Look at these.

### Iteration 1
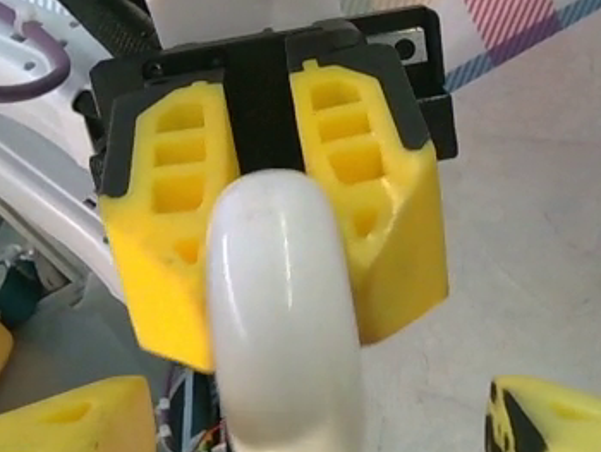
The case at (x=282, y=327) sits ten centimetres from the camera.
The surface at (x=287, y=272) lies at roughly ten centimetres from the camera.
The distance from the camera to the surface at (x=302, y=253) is ten centimetres.
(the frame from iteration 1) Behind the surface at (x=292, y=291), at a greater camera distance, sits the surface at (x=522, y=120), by fifty-two centimetres.
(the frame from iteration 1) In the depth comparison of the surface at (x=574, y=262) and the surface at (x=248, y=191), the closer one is the surface at (x=248, y=191).

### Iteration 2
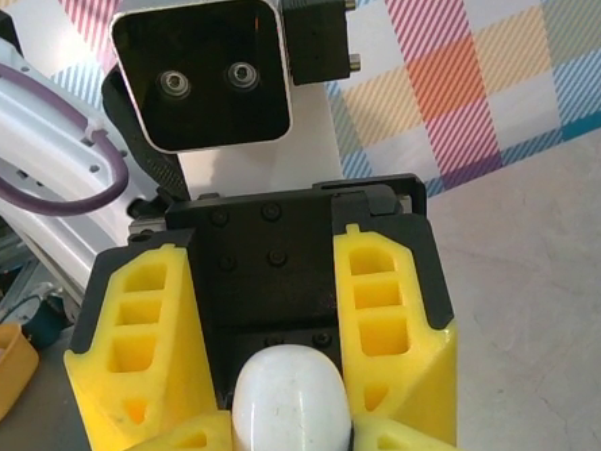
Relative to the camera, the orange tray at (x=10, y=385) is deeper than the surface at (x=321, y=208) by fifty-five centimetres.
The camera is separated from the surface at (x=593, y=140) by sixty-seven centimetres.
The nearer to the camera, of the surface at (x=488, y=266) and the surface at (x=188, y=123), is the surface at (x=188, y=123).
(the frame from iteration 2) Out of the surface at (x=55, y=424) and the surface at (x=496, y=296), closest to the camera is the surface at (x=496, y=296).
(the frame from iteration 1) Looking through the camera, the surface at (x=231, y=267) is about ten centimetres away.
